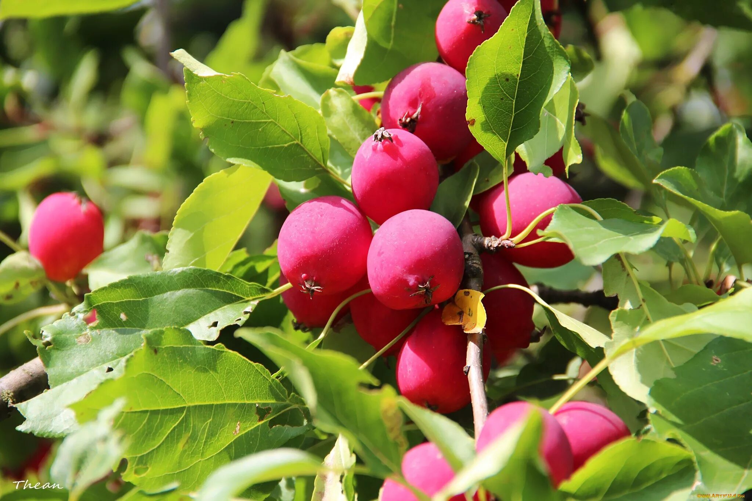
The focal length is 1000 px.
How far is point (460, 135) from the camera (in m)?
0.28
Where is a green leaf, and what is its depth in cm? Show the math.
Location: (192, 410)
Endpoints: (73, 408), (301, 410)
Size in pixels = sqrt((301 - 73)^2 + (410 - 408)^2) = 228 px
Real size: about 5.6 cm
Distance from the camera = focal length * real size / size in pixels = 1000 * 5.6 / 228 = 24.6 cm
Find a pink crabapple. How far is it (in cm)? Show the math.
Location: (524, 214)
Endpoints: (512, 176), (547, 267)
Size in pixels = sqrt((547 - 512)^2 + (267 - 176)^2) = 97 px
Real size: about 2.6 cm
Distance from the camera = focal length * real size / size in pixels = 1000 * 2.6 / 97 = 26.8 cm
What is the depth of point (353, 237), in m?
0.26
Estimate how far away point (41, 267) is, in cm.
34.5
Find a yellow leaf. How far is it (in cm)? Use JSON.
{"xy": [465, 311], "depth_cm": 24.7}
